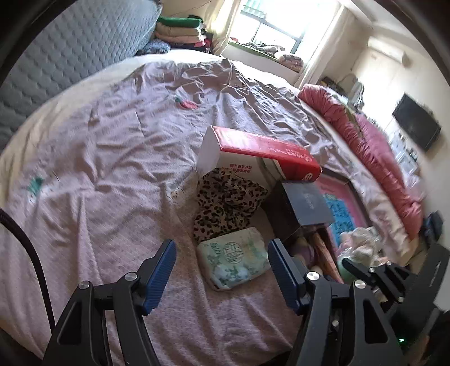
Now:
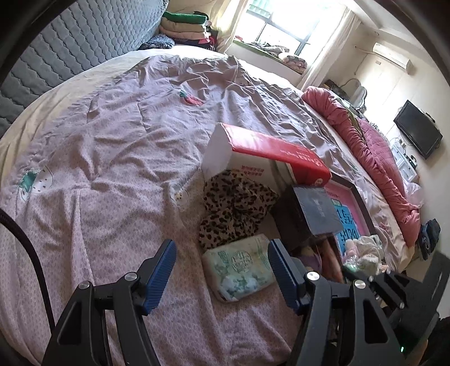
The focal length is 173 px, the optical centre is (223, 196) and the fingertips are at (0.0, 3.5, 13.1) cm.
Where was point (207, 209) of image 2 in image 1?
[200, 205]
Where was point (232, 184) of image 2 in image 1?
[221, 181]
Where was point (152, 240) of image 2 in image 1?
[151, 234]
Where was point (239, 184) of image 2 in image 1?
[228, 181]
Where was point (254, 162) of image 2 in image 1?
[242, 159]
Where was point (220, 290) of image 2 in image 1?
[213, 278]
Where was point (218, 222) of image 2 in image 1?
[211, 217]
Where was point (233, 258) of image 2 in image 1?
[224, 249]
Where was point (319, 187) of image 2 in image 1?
[310, 182]
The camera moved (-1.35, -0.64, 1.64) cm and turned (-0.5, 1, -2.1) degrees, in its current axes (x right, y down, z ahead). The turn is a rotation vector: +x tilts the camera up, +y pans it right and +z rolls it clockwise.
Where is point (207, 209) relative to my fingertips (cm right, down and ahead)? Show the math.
Same point in image 1: (200, 205)
Lens distortion: small
With the camera's turn undone = (200, 205) rotated by (0.5, -1, 2.1) degrees = (197, 203)
Parallax in x = 197 − 207 = -10 px
Pixels from centre = 197 − 223 = -26 px
Depth = (focal length × move right − pixels from centre × move ahead) ÷ parallax = (173 × (-1.35) − (-26) × 1.64) ÷ (-10) = (-233.55 − (-42.64)) ÷ (-10) = -190.91 ÷ (-10) = 19.1 cm
Right of the camera = (x − centre x) × depth ÷ focal length = (207 − 223) × 19.1 ÷ 173 = -1.8 cm
Down from the camera = (y − centre y) × depth ÷ focal length = (209 − 196) × 19.1 ÷ 173 = 1.4 cm
Offset = (right, down, depth) − fingertips = (-1.8, 1.4, 19.1) − (0.0, 3.5, 13.1) = (-1.8, -2.1, 6.0) cm
Would closing now pinch that exact spot? no
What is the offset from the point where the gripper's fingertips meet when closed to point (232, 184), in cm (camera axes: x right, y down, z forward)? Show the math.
Same point in image 1: (221, 181)
Lens distortion: small
With the camera's turn undone = (221, 181) rotated by (0.5, -1, 2.1) degrees = (219, 179)
Parallax in x = 219 − 232 = -13 px
Pixels from centre = 219 − 223 = -4 px
Depth = (focal length × move right − pixels from centre × move ahead) ÷ parallax = (173 × (-1.35) − (-4) × 1.64) ÷ (-13) = (-233.55 − (-6.56)) ÷ (-13) = -226.99 ÷ (-13) = 17.5 cm
Right of the camera = (x − centre x) × depth ÷ focal length = (232 − 223) × 17.5 ÷ 173 = 0.9 cm
Down from the camera = (y − centre y) × depth ÷ focal length = (184 − 196) × 17.5 ÷ 173 = -1.2 cm
Offset = (right, down, depth) − fingertips = (0.9, -1.2, 17.5) − (0.0, 3.5, 13.1) = (0.9, -4.7, 4.4) cm
Would closing now pinch that exact spot? no
